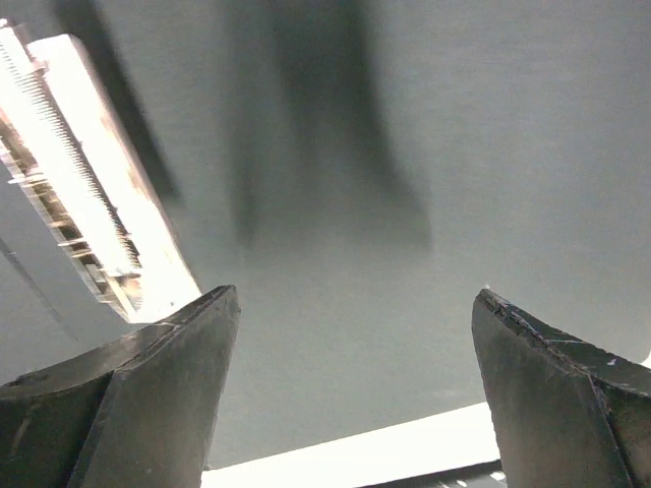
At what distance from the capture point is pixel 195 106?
0.444ft

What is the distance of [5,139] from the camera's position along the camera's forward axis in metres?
0.136

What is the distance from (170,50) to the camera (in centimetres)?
12.6

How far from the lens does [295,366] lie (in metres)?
0.200

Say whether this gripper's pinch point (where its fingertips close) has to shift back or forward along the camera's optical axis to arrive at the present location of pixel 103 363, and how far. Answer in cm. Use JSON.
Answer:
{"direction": "back", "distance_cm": 6.2}

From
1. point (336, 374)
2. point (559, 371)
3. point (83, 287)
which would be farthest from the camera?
point (336, 374)

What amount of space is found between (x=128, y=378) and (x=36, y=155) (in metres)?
0.093

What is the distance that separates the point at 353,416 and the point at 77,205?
15.8 centimetres

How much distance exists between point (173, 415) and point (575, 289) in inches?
6.67

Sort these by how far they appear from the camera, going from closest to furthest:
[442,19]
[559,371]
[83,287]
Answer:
[559,371]
[442,19]
[83,287]

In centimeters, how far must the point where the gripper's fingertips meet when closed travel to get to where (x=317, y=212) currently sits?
3.4

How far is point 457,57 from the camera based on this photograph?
0.132 m

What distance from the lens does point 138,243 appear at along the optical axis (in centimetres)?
15.6

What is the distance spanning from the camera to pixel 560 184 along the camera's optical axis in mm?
158

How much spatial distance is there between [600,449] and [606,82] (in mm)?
122

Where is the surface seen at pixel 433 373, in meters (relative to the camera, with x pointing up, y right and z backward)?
(-0.063, 0.053, -0.211)

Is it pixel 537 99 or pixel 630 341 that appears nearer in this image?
pixel 537 99

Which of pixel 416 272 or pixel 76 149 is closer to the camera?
pixel 76 149

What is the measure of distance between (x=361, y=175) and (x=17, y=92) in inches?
4.08

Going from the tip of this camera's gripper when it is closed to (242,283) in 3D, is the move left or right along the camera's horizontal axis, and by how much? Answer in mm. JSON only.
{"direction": "left", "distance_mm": 41}

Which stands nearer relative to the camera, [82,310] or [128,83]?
[128,83]

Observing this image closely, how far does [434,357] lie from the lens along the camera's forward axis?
0.669ft

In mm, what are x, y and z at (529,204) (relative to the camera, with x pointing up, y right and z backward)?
(15, 77, -162)

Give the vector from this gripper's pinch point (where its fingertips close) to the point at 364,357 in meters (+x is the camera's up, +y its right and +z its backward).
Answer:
(-0.033, 0.009, -0.051)

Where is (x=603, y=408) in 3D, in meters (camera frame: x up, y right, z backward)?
(-0.026, 0.045, -0.067)

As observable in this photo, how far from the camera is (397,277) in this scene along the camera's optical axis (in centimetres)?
17.6

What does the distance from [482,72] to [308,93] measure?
5.5cm
